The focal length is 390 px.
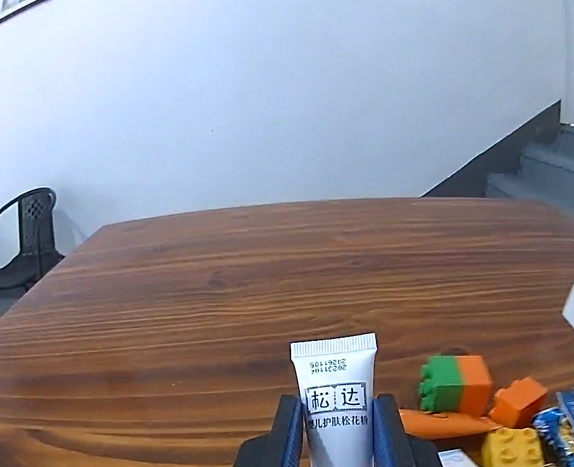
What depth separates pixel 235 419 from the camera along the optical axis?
0.790ft

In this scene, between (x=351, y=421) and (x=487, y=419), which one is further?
(x=487, y=419)

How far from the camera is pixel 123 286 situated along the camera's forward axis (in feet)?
1.550

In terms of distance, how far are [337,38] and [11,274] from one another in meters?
2.009

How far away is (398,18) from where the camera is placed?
65.55 inches

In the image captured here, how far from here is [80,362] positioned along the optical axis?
317mm

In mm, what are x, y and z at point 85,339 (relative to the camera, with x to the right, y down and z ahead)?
(-212, 99, 356)

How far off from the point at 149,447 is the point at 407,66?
1926 mm

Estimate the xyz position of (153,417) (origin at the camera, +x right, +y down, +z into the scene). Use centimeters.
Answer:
(-10.0, 12.6, 24.6)

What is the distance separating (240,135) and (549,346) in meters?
1.765

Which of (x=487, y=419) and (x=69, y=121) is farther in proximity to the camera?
(x=69, y=121)

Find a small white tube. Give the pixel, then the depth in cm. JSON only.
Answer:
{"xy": [339, 441], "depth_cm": 10.2}

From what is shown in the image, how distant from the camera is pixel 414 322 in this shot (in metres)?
0.337

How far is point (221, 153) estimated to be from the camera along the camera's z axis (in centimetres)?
190.6

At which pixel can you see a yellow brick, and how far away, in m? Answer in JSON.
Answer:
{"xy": [512, 454], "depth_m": 0.159}

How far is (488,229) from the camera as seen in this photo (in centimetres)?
57.3

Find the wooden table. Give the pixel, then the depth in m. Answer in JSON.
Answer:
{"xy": [187, 327], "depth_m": 0.362}

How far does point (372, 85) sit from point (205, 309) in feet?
5.509

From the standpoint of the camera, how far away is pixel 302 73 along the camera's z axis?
1777 mm

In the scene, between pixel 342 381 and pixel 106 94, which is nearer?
pixel 342 381
